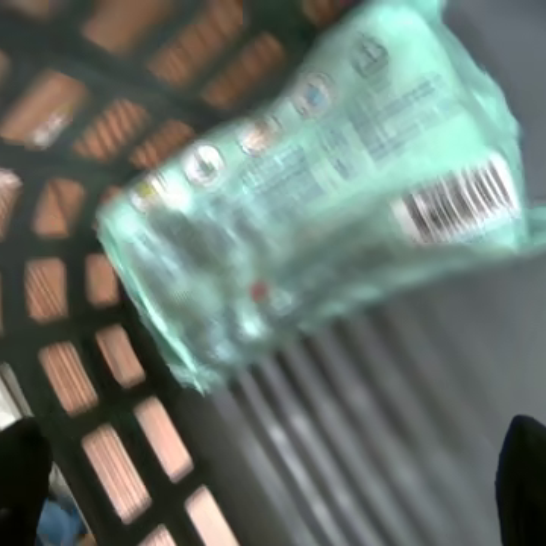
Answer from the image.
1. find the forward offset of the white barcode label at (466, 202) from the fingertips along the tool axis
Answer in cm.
Estimated 4.7cm.
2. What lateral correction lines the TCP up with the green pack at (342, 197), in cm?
About 2.7cm to the right.
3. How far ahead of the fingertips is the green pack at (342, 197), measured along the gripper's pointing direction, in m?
About 0.058m, forward only.
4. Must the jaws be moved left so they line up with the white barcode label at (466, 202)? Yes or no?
No
